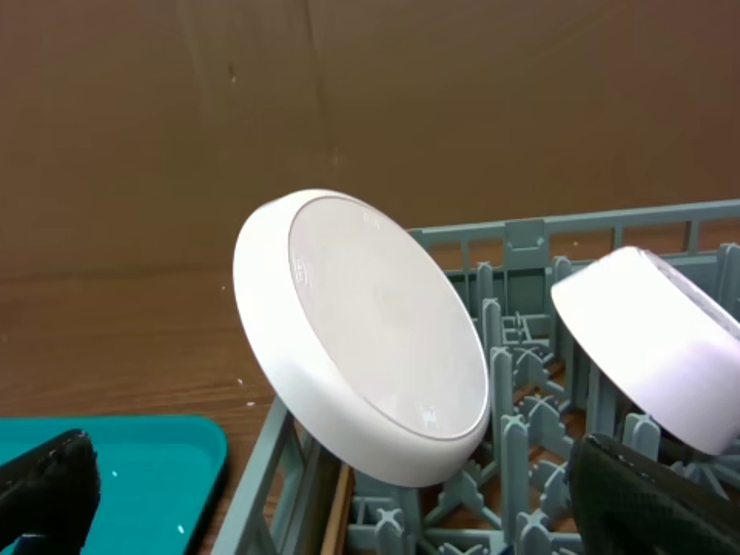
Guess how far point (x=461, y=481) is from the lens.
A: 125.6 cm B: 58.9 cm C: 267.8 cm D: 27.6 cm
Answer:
D
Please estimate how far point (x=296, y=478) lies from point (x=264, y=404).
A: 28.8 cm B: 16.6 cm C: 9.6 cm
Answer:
B
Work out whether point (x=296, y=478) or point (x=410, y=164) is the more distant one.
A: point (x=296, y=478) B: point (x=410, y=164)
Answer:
B
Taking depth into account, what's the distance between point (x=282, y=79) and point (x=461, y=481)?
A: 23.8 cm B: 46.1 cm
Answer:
B
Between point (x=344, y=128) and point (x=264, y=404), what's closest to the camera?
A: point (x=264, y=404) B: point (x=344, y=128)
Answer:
A
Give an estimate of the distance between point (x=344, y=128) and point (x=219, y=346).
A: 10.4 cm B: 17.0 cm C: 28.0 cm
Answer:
C
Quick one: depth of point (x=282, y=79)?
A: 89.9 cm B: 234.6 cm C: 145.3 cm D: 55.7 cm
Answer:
D
